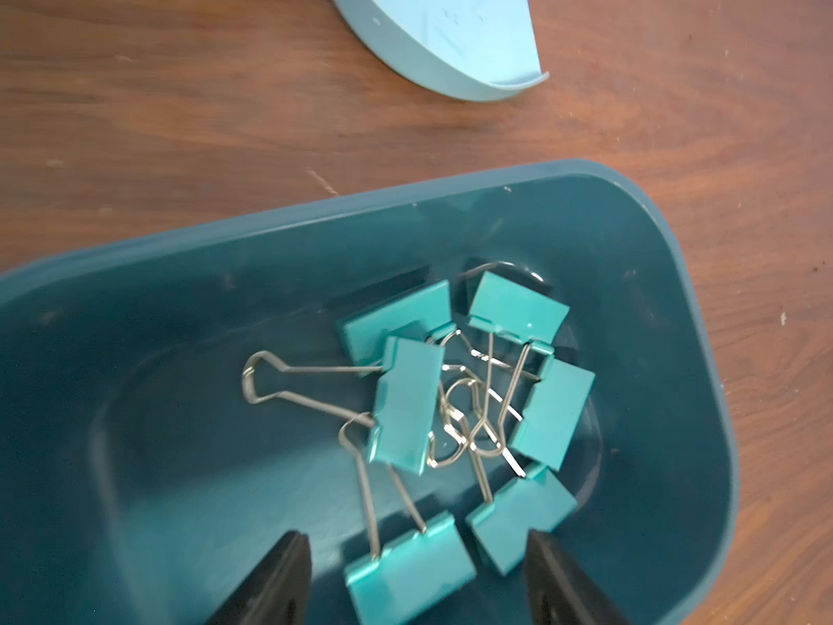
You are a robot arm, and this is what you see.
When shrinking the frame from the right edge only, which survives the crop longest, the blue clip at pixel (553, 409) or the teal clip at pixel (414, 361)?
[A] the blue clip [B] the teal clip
B
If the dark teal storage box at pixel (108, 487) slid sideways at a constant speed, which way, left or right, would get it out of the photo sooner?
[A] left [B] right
A
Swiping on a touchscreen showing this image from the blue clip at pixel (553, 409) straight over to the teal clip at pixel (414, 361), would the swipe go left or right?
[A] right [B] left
B
